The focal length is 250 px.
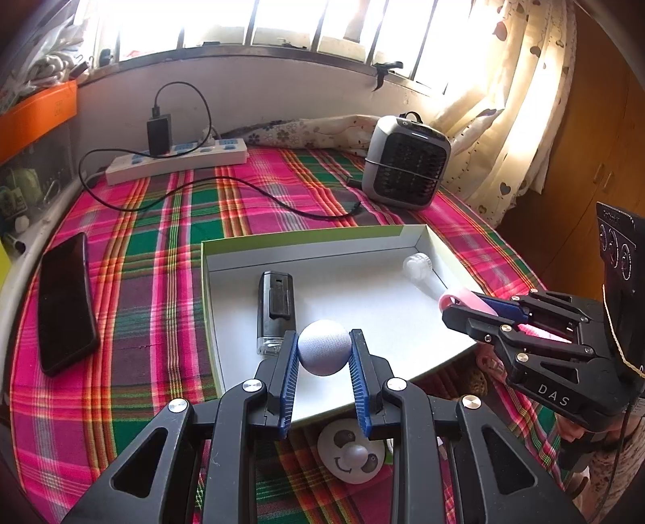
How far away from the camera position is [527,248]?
0.79m

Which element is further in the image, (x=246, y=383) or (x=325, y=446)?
(x=325, y=446)

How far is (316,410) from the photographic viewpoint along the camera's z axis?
14.6 cm

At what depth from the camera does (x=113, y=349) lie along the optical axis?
0.14 metres

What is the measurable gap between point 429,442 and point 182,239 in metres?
0.26

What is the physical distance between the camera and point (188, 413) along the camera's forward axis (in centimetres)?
6.2

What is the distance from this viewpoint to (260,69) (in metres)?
0.36

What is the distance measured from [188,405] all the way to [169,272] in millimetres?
170

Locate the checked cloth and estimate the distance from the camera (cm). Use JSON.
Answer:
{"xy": [153, 226], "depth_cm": 23.4}

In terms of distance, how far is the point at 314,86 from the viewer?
424 mm

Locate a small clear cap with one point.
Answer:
[417,266]

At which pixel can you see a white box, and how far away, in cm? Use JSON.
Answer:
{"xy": [311, 248], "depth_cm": 23.2}

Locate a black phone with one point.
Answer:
[65,302]

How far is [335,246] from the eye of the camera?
242 mm

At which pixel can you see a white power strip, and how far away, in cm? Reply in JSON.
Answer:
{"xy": [177, 159], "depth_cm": 31.9}

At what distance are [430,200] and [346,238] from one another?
19.4 centimetres

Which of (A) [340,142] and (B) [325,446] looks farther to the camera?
(A) [340,142]

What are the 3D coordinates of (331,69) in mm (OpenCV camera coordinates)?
(20, -444, 403)

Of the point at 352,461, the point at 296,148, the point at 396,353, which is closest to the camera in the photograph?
the point at 352,461

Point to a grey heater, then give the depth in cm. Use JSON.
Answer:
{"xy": [405, 161], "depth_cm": 30.6}

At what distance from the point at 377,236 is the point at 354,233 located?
3.1 centimetres

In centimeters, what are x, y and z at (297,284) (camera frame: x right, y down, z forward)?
(-2.1, 0.9, 21.7)

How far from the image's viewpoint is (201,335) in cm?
16.7
